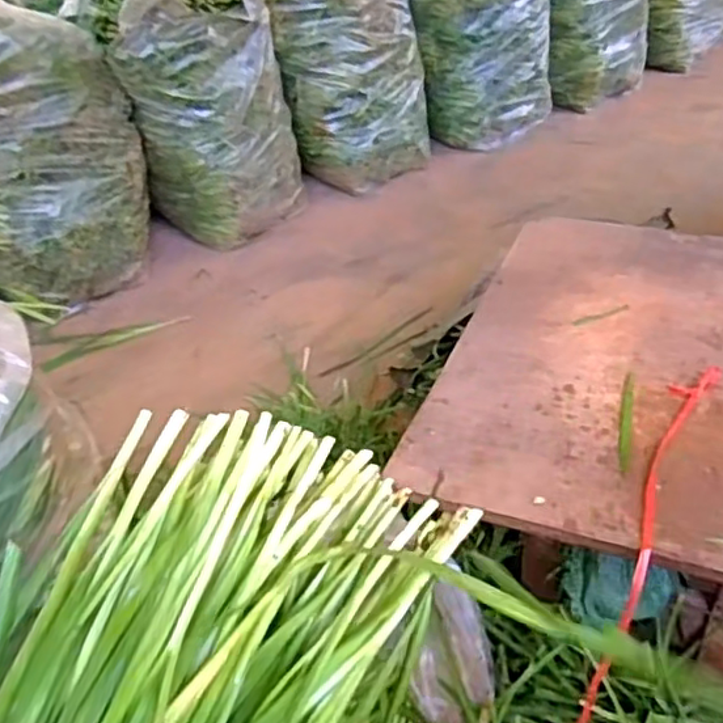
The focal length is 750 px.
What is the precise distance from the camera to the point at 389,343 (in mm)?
1265

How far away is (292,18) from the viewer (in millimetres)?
1431

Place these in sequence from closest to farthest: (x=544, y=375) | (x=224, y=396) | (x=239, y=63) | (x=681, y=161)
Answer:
(x=544, y=375) < (x=224, y=396) < (x=239, y=63) < (x=681, y=161)

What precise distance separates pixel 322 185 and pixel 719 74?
1120 mm

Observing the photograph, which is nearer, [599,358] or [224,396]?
[599,358]

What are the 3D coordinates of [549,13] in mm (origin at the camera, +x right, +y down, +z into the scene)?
(421, -780, 1630)

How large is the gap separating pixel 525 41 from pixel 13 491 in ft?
4.765

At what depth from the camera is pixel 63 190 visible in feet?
4.339

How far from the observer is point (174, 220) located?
5.058 feet

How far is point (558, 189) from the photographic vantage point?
1.564 m

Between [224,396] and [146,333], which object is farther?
[146,333]

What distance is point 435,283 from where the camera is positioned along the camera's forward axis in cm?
138.8

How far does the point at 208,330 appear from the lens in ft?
4.465

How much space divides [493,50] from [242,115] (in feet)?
1.953

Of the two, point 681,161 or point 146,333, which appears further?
point 681,161

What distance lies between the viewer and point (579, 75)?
1.769 m

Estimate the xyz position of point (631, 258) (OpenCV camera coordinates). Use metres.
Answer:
(0.280, -0.106, 0.753)

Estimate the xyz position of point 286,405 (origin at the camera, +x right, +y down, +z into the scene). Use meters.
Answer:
(-0.089, 0.052, 0.921)

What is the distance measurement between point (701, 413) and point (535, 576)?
0.826 ft

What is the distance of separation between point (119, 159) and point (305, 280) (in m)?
0.390

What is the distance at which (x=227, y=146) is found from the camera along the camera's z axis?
4.623 feet

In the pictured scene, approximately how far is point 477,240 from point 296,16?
548 mm

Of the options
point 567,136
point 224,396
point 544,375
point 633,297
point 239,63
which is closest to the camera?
point 544,375
